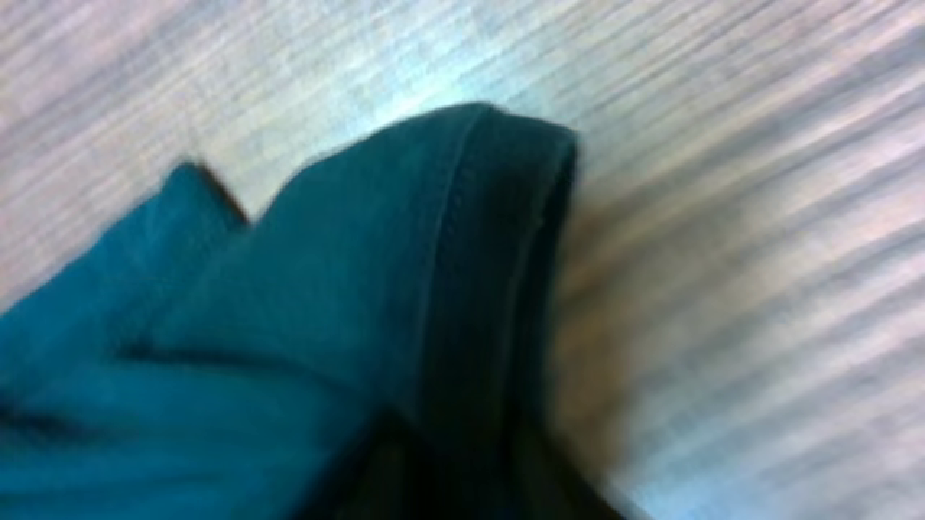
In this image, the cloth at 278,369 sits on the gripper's left.
